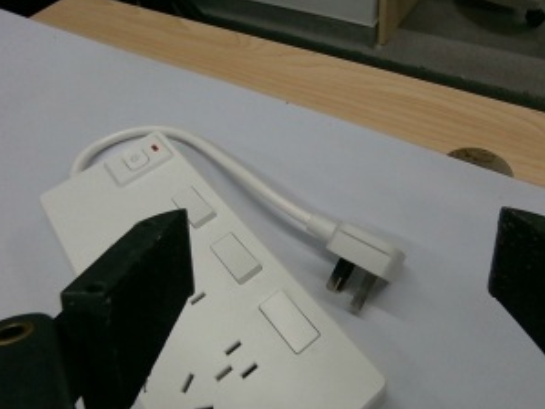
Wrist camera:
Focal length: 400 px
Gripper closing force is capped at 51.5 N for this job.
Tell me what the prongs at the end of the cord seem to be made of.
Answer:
They seem to be made of metal.
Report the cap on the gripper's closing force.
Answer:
51.5 N
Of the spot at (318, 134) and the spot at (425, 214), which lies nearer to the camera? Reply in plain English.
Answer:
In the depth comparison of the spot at (318, 134) and the spot at (425, 214), the closer one is the spot at (425, 214).
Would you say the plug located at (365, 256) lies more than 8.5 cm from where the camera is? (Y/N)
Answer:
Y.
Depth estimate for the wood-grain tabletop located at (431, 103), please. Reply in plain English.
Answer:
The scene depth at the wood-grain tabletop located at (431, 103) is 32.2 cm.
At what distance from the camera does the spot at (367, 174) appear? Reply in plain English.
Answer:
The spot at (367, 174) has a depth from the camera of 25.8 cm.
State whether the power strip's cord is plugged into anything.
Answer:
It is unplugged, with its end lying loose on the white surface.
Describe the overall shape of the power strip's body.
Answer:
It is a long, flat rectangle.
